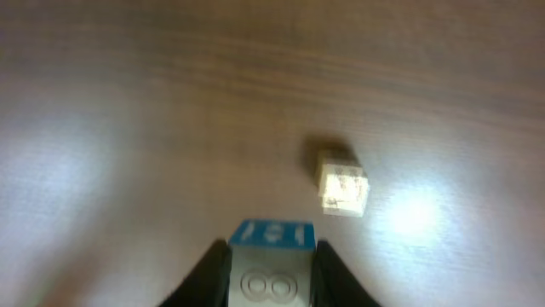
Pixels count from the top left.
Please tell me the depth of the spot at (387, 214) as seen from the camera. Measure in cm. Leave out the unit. 24.0
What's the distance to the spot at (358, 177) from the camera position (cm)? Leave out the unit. 19.8
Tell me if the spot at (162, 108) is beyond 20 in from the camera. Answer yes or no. no
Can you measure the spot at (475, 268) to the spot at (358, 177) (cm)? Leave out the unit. 16.9
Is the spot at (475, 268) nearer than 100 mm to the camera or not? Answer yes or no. no
